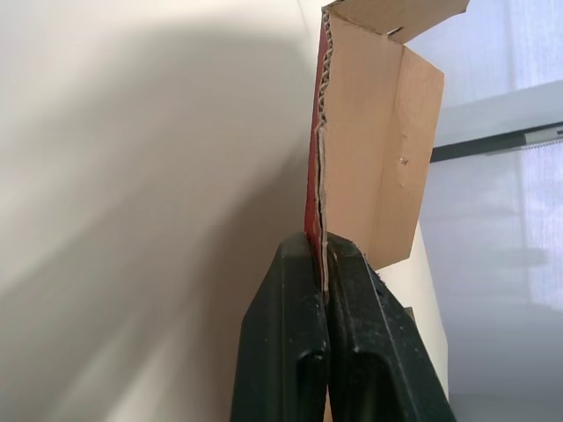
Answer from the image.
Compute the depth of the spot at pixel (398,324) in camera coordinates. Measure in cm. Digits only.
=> 6.3
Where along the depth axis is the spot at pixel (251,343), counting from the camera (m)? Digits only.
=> 0.060
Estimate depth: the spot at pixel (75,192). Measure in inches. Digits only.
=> 4.1
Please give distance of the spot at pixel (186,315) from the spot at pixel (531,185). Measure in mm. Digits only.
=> 909
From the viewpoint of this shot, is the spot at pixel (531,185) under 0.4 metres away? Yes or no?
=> no
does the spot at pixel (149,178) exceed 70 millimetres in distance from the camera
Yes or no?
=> yes
